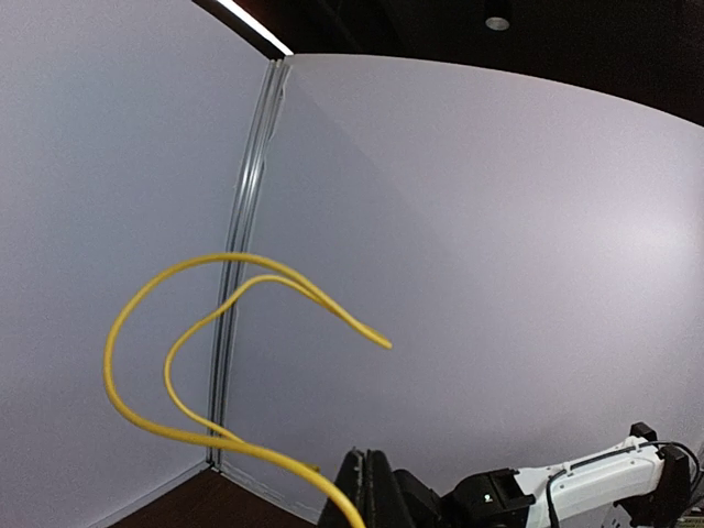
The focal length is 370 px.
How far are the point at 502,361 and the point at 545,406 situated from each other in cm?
11.5

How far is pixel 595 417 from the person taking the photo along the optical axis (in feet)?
1.72

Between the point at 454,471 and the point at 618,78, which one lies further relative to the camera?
the point at 618,78

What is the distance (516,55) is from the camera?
7.723 feet

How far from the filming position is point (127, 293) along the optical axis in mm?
522

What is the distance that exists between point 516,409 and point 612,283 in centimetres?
27.0

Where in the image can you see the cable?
[138,419]

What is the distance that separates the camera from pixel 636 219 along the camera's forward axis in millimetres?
497

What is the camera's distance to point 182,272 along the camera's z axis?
0.63 metres

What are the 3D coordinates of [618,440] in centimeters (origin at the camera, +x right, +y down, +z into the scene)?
(45.9, 29.5, 50.6)

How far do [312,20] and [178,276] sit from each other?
2573 mm

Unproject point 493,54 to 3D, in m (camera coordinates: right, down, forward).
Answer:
(1.040, -1.735, 2.440)

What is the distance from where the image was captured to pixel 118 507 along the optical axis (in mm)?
520

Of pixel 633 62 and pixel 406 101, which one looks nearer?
pixel 406 101

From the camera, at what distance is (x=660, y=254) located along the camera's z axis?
1.582 feet

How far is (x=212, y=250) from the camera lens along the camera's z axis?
2.304ft

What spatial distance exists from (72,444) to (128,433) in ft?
0.41
